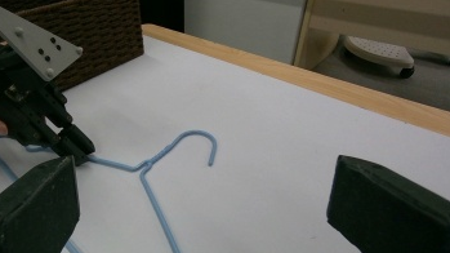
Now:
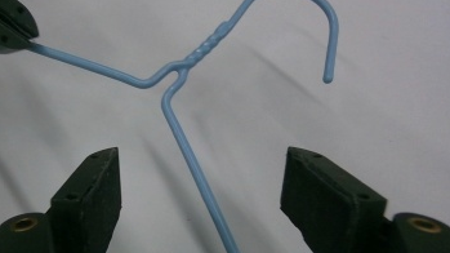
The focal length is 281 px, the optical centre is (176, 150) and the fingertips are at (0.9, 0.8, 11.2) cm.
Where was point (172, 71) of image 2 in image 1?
[145, 163]
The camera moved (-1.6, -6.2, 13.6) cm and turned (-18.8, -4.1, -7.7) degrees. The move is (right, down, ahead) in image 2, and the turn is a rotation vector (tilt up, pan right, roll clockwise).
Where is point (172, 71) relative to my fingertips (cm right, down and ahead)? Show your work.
In image 1: (145, 163)
Lens distortion: small
With the camera's turn undone = (145, 163) rotated by (18.8, 4.1, 7.7) degrees = (169, 66)
Disparity in y = 66 − 71 = -5 px, too small to triangulate
Estimated depth ≈ 17.8 cm
Right of the camera = (x − centre x) × depth / focal length = (172 − 176) × 17.8 / 281 = -0.3 cm
Down from the camera = (y − centre y) × depth / focal length = (71 − 150) × 17.8 / 281 = -5.0 cm
From the fingertips = (right, down, depth) − fingertips = (-0.3, -5.0, 17.8) − (0.9, 0.8, 11.2) = (-1.2, -5.8, 6.6) cm
Between the fingers? no
